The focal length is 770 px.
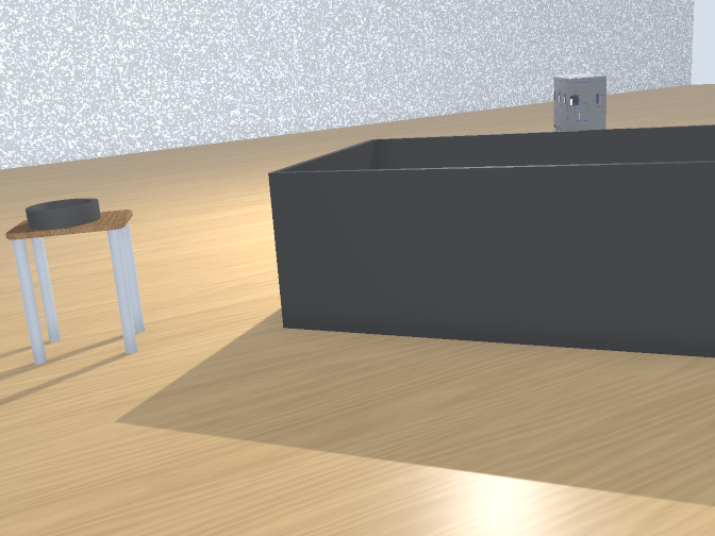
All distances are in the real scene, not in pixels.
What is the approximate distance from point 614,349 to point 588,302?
0.06 m

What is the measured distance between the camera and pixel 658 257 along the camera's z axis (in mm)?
885

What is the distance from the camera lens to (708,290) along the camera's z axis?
87.5cm

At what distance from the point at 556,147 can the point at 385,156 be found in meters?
0.29

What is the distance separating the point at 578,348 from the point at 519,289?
0.10 m

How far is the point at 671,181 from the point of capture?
33.82 inches

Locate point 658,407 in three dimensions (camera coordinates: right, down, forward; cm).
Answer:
(29.5, 13.8, 77.9)

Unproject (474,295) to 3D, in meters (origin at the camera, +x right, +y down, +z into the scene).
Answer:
(0.145, 0.034, 0.974)

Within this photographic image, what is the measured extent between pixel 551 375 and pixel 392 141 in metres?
0.62

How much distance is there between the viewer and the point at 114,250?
990mm

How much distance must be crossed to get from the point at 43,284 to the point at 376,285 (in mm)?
472

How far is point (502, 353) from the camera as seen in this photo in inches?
37.15

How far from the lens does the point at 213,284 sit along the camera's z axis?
134.4cm

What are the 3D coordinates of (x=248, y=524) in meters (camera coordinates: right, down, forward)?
(-0.088, 0.207, 0.619)

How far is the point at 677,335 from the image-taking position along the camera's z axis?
0.90m

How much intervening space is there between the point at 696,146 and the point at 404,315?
0.54 meters

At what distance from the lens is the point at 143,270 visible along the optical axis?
147.9cm

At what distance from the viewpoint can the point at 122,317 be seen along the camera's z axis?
101.3 centimetres
